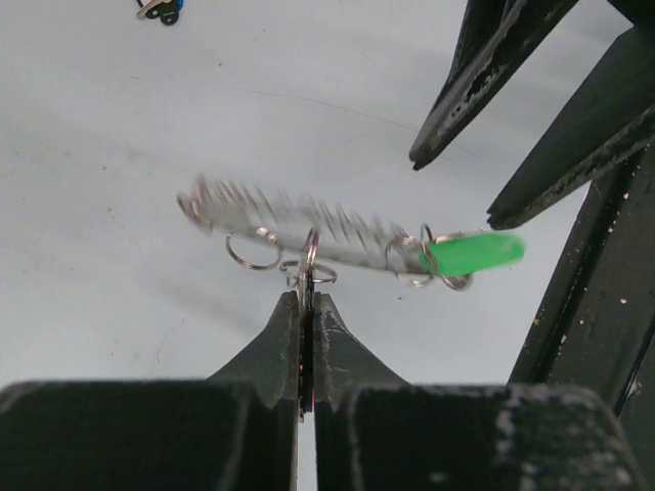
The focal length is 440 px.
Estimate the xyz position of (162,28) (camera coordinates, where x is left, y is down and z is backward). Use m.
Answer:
(0.182, -0.239, -0.475)

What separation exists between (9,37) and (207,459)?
2.149 feet

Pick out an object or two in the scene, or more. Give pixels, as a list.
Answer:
- large silvery coiled-wire keyring (307, 219)
- little split ring (312, 269)

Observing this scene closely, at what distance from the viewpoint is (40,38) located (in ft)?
1.637

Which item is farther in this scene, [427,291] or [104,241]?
[104,241]

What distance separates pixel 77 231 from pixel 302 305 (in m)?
0.432

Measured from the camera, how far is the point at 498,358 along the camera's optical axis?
39.1 centimetres

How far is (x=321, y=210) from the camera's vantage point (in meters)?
0.427

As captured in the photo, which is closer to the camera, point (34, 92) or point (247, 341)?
point (247, 341)

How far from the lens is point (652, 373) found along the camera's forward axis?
1.200 feet

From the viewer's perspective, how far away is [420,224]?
412 mm

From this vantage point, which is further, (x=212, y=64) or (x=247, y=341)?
(x=212, y=64)

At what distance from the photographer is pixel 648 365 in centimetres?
36.7

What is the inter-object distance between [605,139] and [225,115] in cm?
40.5

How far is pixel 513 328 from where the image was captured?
15.42 inches

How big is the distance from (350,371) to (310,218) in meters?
0.351

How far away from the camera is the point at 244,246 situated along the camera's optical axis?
43.5cm

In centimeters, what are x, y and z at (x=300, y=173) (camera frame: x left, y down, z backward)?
(2.7, -7.1, -43.4)
